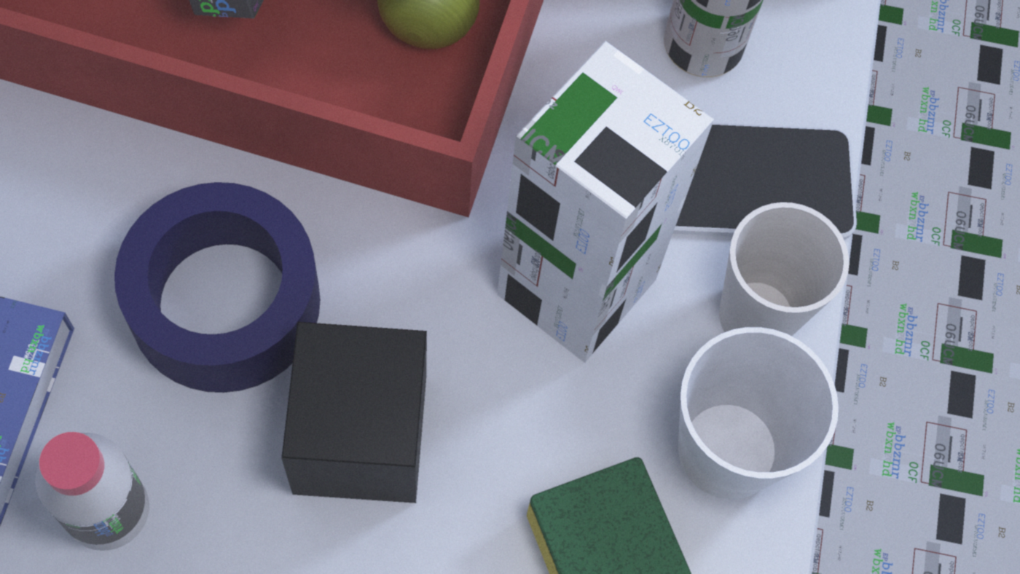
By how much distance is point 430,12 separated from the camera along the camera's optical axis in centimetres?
94.4

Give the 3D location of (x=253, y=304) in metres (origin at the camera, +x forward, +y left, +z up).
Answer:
(0.925, 0.153, -0.011)

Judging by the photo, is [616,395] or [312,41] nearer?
[616,395]

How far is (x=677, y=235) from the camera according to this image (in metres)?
0.96

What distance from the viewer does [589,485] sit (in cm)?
85.5

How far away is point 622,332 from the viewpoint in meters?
0.93

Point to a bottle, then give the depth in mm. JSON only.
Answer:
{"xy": [92, 490], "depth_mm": 792}

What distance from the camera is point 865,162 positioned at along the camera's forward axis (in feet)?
6.64

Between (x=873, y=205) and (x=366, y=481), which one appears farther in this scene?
(x=873, y=205)

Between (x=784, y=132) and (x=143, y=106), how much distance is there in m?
0.40

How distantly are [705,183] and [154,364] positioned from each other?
1.152 ft

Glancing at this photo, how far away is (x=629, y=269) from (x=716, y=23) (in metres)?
0.19

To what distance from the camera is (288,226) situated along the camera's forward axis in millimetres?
894

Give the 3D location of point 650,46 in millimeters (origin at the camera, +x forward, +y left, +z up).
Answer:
(1008, -91, 156)

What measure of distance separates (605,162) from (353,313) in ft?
0.80

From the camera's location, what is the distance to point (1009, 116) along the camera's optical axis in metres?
2.06

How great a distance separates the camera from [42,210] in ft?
3.09
